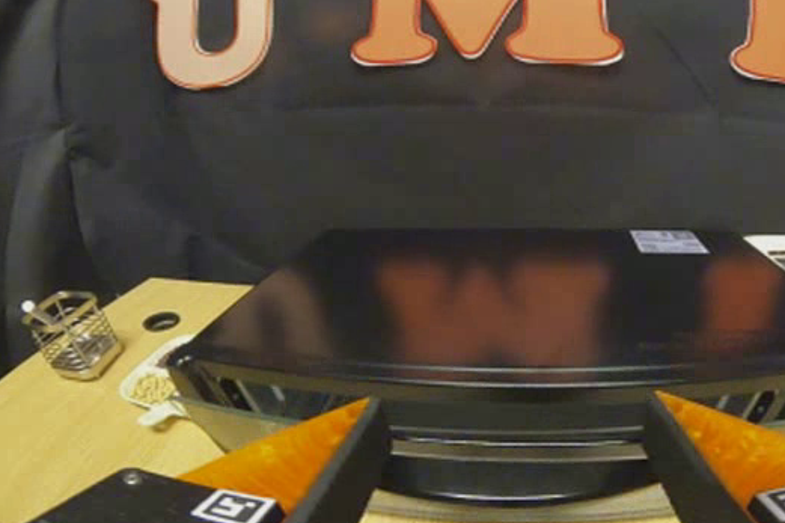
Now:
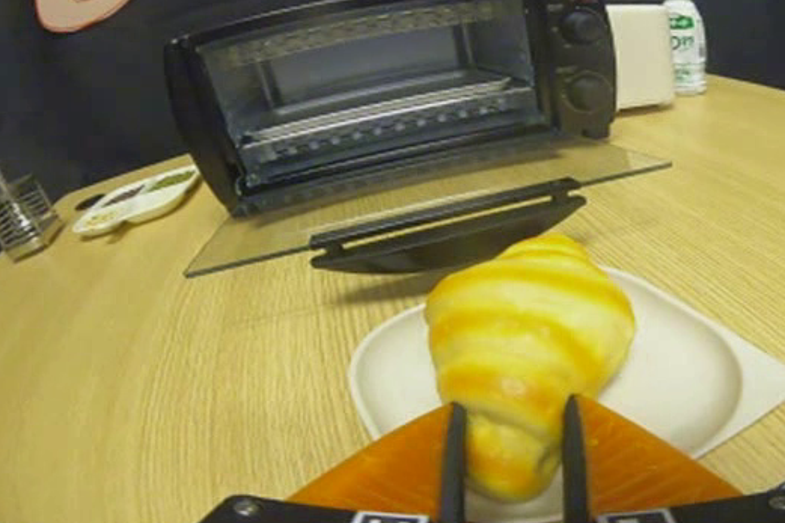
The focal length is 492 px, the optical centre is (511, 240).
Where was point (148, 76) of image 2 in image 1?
[267, 177]
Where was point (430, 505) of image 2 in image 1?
on the gripper
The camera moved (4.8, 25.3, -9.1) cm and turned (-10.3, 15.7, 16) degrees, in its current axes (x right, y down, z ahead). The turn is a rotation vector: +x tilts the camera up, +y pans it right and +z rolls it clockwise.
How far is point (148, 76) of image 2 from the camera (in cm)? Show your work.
Same point in image 1: (267, 177)
Lens distortion: too large to triangulate
Depth ≈ 67.6 cm
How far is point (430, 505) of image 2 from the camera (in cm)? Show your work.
Same point in image 1: it moves with the camera, so can't triangulate
Depth ≈ 9.0 cm
